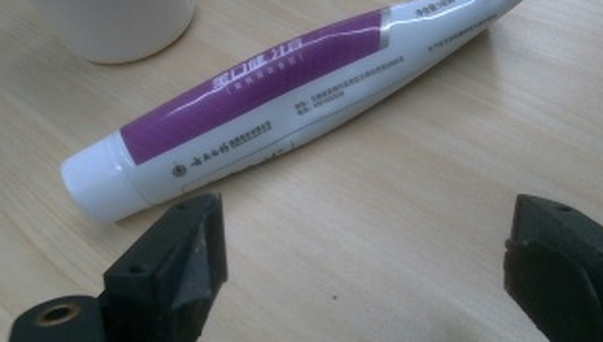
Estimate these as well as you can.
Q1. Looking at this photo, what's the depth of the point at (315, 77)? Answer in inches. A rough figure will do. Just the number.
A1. 6

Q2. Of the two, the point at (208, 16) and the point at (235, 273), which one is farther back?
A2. point at (208, 16)

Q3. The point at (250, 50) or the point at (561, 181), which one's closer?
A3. point at (561, 181)

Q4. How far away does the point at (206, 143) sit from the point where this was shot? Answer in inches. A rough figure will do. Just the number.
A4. 6

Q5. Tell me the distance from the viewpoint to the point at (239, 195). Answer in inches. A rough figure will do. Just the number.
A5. 6

